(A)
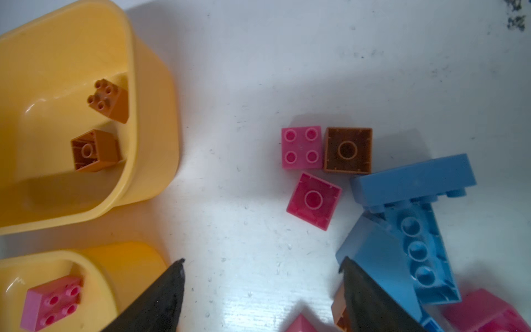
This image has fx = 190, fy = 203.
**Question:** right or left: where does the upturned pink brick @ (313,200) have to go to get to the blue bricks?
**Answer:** right

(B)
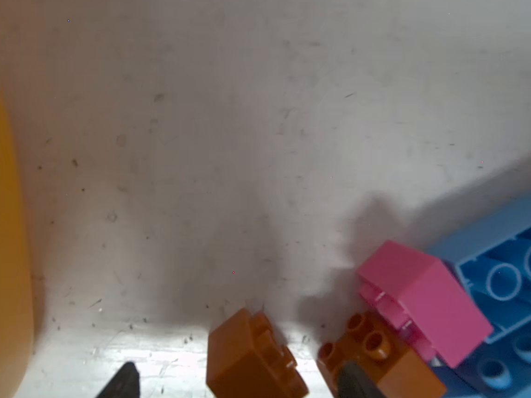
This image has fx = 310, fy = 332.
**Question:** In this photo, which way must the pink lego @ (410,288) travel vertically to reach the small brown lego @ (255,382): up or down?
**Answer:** down

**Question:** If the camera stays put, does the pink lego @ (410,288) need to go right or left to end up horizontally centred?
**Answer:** left

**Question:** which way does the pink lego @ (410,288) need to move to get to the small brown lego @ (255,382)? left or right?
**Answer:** left

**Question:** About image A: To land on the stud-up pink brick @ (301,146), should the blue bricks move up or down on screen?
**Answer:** up

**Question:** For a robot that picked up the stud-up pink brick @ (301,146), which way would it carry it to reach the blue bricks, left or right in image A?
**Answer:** right

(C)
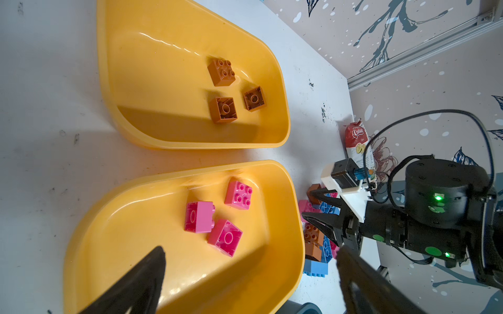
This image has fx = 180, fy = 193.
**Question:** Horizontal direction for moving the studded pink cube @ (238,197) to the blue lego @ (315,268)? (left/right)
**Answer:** right

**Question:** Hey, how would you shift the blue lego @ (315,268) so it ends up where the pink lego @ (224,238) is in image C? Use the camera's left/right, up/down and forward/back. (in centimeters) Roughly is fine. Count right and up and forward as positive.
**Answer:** (-15, +10, -10)

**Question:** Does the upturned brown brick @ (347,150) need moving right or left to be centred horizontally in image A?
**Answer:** left

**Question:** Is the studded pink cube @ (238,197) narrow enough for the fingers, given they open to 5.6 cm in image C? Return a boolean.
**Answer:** True

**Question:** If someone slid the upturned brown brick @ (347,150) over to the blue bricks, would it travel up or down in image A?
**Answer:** down

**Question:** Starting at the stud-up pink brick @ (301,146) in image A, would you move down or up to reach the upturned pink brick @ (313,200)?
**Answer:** down

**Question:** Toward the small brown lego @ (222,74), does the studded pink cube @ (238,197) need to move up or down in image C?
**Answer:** up

